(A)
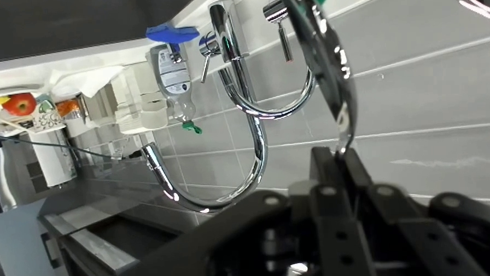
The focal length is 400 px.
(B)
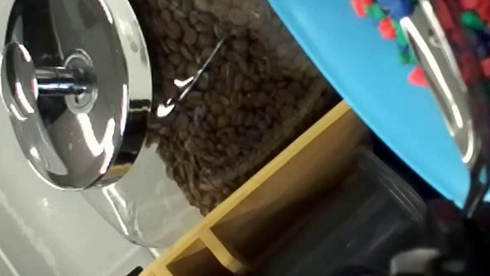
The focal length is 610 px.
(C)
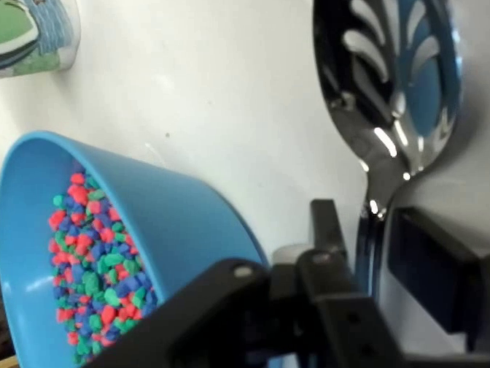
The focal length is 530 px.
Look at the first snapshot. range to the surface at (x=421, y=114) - 567 millimeters
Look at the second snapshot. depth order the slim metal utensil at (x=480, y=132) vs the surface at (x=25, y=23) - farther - The surface at (x=25, y=23)
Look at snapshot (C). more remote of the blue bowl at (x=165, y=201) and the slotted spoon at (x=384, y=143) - The blue bowl
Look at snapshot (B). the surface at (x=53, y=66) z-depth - 377 millimeters
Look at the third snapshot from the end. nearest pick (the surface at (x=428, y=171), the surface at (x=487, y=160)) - The surface at (x=487, y=160)
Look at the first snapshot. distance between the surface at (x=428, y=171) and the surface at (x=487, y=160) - 90 millimeters
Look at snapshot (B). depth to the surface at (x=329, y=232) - 407 millimeters
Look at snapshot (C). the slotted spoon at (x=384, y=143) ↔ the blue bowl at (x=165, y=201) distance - 81 millimeters
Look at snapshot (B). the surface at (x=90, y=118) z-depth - 368 millimeters
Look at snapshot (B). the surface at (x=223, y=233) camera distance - 406 millimeters
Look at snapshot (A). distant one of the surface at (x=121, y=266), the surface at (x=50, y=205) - The surface at (x=50, y=205)
